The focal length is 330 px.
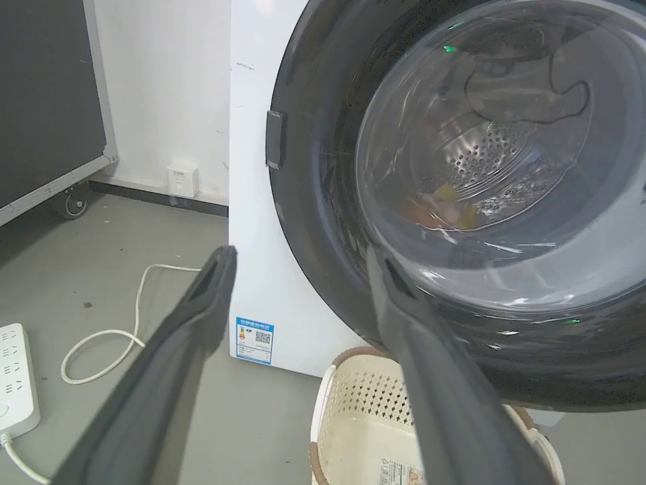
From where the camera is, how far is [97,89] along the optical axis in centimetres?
92.7

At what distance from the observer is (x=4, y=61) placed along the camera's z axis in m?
0.64

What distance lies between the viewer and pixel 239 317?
56.9 centimetres

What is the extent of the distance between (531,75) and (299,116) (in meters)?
0.25

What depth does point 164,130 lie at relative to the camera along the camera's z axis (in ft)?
3.30

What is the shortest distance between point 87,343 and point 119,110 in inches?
28.77

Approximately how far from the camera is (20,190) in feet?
2.42

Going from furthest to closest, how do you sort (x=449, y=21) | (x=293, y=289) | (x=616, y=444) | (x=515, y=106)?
1. (x=616, y=444)
2. (x=293, y=289)
3. (x=515, y=106)
4. (x=449, y=21)

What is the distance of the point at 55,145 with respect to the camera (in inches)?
32.25

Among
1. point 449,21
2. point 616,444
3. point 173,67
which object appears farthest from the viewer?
point 173,67

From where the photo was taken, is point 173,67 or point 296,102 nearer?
point 296,102

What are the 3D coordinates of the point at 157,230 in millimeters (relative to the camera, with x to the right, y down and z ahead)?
(-523, -35, 1008)

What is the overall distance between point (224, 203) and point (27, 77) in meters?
0.60

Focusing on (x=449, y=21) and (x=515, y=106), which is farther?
(x=515, y=106)

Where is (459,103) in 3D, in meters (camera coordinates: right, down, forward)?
(0.158, -0.161, 0.384)

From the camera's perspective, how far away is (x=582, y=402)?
36.4cm

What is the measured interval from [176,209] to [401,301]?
46.67 inches

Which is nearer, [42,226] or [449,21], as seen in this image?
[449,21]

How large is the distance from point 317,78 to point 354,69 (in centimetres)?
4.0

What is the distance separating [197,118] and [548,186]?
92.1 centimetres

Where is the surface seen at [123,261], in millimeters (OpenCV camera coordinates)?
(-545, 54, 868)

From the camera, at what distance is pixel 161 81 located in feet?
3.04

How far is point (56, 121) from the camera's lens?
31.76 inches
